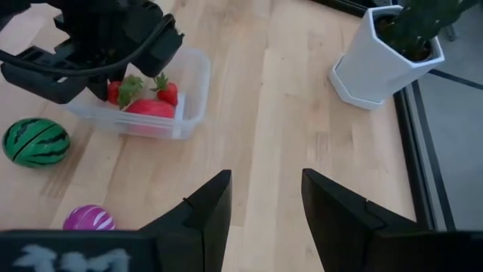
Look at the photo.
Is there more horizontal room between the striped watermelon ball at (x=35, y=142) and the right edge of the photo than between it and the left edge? yes
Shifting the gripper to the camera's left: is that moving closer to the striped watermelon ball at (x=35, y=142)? yes
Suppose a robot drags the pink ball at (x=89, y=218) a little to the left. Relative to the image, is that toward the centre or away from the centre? away from the centre
